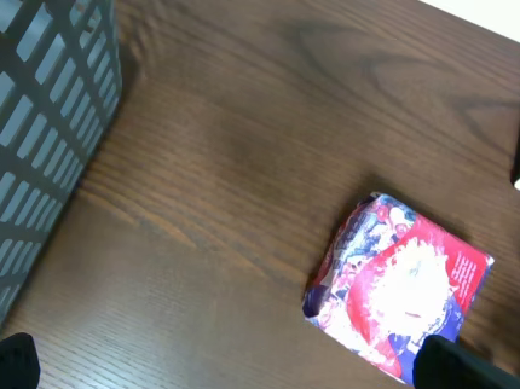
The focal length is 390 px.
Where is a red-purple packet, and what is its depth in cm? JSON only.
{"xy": [398, 282], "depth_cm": 32.2}
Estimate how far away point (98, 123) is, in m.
0.324
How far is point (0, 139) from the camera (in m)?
0.188
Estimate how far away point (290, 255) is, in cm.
38.5
